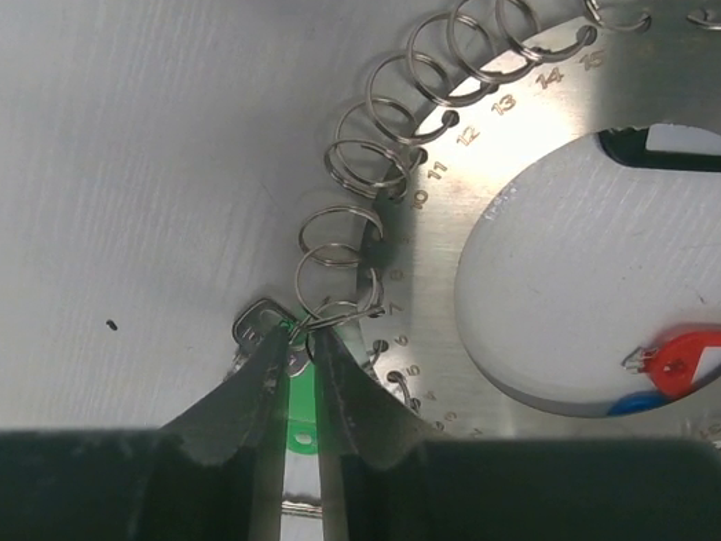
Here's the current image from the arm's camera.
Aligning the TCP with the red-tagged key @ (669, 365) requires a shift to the right.
